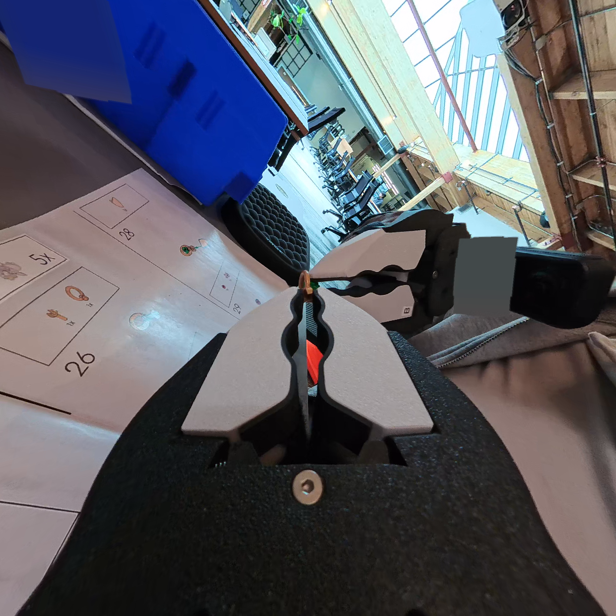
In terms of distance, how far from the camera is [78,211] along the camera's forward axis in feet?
0.48

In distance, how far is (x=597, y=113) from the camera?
3.04 meters

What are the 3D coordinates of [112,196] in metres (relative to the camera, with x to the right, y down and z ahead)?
(-0.131, -0.074, 0.172)

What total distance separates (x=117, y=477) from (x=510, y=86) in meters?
4.77

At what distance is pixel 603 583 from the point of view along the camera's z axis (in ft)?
0.52

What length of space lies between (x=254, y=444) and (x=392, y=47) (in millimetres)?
6780

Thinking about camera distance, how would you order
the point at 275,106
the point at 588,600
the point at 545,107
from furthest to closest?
the point at 545,107 > the point at 275,106 > the point at 588,600

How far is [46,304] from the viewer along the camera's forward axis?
0.359 feet

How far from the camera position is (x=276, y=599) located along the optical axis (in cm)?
3.8

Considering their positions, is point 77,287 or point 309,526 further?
point 77,287

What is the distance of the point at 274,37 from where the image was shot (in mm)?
4839

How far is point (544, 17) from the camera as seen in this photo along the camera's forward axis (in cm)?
269.5

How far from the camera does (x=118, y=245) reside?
15.4 centimetres

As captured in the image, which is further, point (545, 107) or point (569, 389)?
point (545, 107)

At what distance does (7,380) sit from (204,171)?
19.4cm

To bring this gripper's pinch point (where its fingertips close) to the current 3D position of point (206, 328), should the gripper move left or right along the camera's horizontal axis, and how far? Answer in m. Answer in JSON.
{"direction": "left", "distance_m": 0.067}

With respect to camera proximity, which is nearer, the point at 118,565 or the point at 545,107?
the point at 118,565

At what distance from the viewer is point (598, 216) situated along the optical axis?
385.1 cm

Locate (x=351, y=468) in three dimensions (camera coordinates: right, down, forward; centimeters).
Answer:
(0.9, 3.2, 5.2)

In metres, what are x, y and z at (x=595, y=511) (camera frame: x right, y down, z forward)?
(0.209, 0.148, 0.188)

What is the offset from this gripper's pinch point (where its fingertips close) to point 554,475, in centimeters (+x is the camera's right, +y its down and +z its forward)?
(20.2, 14.6, 6.8)

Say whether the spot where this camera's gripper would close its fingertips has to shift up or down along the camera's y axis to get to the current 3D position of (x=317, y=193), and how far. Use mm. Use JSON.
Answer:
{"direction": "up", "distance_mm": 2014}

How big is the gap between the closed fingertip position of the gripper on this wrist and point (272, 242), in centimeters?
16.1

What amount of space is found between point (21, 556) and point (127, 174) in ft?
0.72

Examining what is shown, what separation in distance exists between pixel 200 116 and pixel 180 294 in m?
0.14

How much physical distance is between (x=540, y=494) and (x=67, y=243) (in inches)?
14.18

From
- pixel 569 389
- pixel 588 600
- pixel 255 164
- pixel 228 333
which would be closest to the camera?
pixel 588 600
